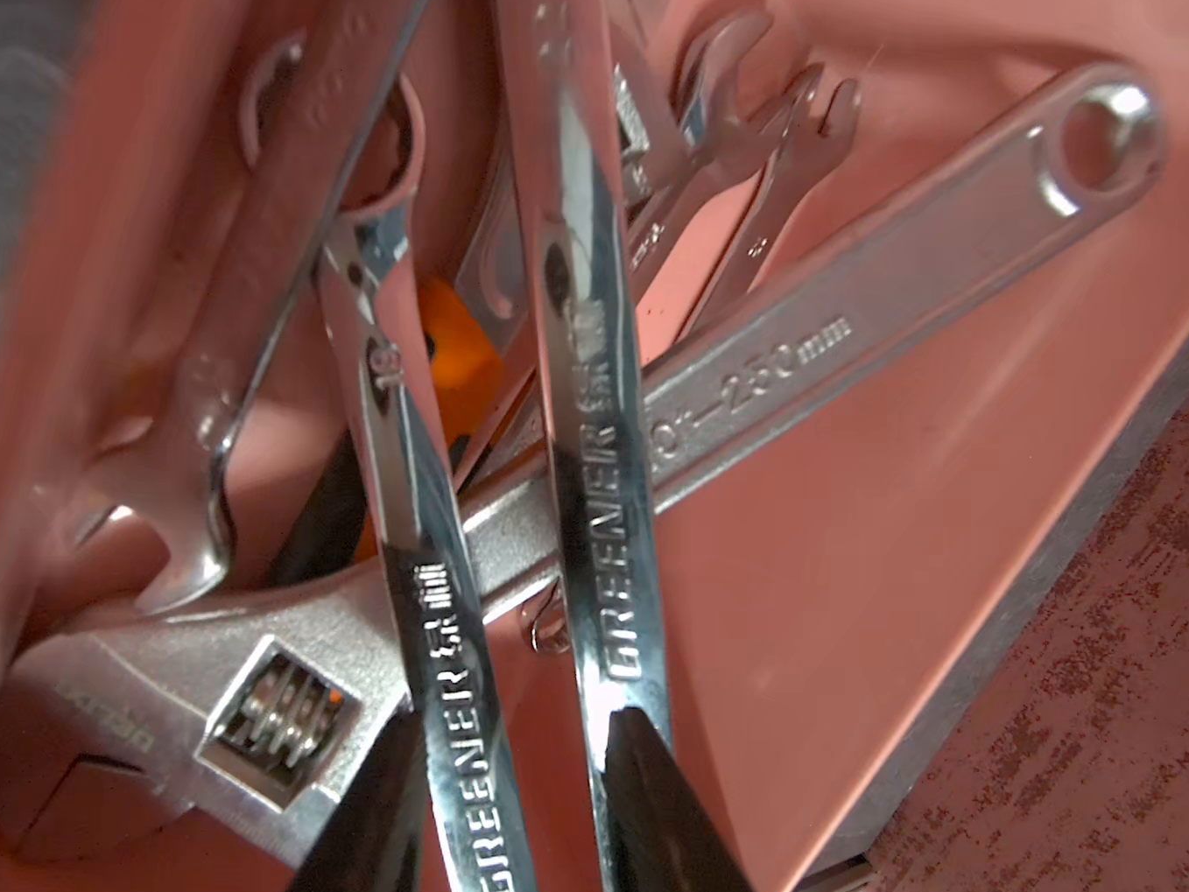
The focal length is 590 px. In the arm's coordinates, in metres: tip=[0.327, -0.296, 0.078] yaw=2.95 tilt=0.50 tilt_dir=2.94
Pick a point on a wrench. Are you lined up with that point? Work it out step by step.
Wrench: at (123, 698)
Spot straight below the gripper: (485, 680)
Gap right in the picture: about -0.057 m
Gap up in the picture: about -0.003 m
Picture right, in the arm's axes = (cos(yaw), sin(yaw)) = (cos(2.95), sin(2.95)) = (-0.982, 0.190)
Picture up, in the arm's axes = (-sin(yaw), cos(yaw)) = (-0.190, -0.982)
Move = gap right * picture right + gap up * picture up = -0.057 * (-0.982, 0.190) + (-0.003) * (-0.190, -0.982) = (0.057, -0.008) m
Goal = tip + move = (0.327, -0.296) + (0.057, -0.008) = (0.384, -0.304) m
Distance to move = sqrt(0.057^2 + (-0.008)^2) = 0.058 m
Lined up (within 0.02 m)? 0.058 >= 0.02, so no
